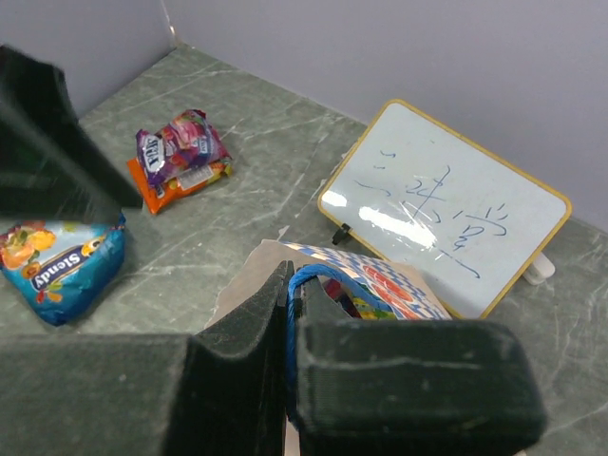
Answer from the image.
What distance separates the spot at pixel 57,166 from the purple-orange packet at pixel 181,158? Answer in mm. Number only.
416
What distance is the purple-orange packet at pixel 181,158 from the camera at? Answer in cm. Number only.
61.0
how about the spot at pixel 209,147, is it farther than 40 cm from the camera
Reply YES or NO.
YES
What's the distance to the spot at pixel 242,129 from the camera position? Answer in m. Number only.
0.732
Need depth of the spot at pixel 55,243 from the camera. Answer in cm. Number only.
54.1
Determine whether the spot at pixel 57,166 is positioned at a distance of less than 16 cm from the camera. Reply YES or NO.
NO
